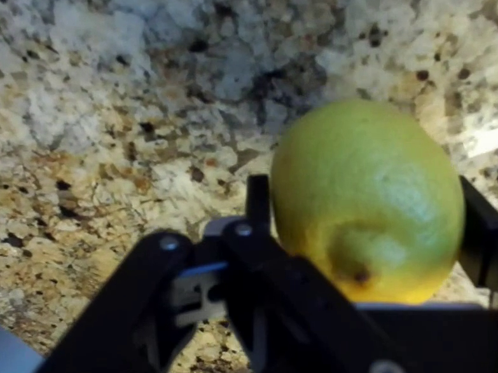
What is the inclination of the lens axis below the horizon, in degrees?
50
